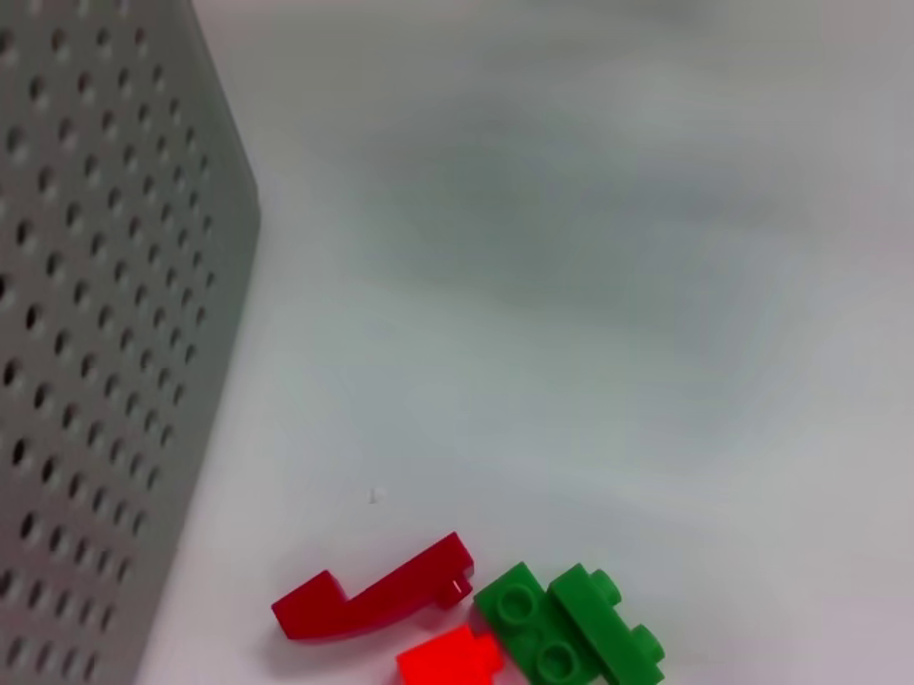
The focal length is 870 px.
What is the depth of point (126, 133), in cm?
17.0
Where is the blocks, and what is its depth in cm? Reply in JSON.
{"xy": [374, 591], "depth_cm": 21.0}
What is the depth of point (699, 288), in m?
0.252
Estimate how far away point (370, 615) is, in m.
0.208
